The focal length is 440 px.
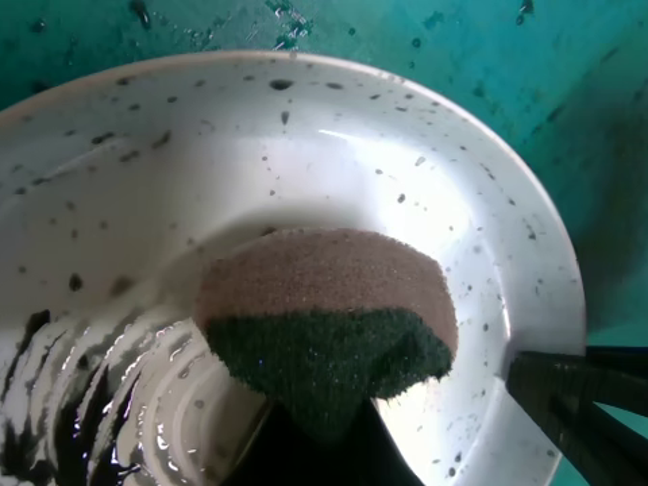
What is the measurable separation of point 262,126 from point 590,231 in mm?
113

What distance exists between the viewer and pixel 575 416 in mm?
121

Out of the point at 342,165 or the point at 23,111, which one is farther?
the point at 342,165

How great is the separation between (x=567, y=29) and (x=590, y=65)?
1.4 cm

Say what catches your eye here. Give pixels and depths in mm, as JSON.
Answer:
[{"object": "white plate", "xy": [89, 189], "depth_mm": 90}, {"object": "sponge", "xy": [326, 317], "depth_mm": 75}]

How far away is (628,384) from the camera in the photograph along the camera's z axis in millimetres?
110

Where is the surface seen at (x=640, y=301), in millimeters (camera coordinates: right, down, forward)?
(117, 22, 161)

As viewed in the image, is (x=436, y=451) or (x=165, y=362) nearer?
(x=165, y=362)

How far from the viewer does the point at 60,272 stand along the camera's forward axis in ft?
0.30

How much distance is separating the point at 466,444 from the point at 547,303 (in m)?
0.06

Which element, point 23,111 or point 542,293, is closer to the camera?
point 23,111

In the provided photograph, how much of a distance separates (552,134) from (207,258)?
0.337 feet

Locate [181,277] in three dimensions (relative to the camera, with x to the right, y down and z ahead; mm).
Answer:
(-33, 8, 101)

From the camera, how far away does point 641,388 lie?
0.11 meters

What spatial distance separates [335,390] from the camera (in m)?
0.07

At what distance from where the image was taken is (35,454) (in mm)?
100

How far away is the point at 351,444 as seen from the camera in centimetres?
6.5

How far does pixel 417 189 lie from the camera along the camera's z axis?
11.2cm
